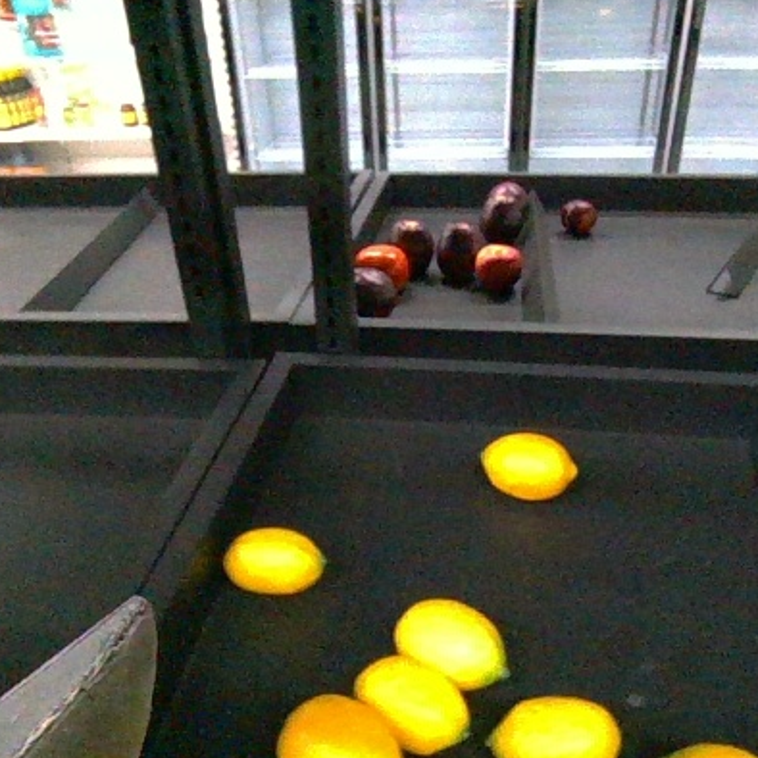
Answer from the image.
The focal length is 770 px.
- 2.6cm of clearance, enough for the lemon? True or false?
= false
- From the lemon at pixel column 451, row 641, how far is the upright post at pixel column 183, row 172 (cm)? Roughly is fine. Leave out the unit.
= 56
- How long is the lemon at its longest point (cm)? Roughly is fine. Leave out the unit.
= 9
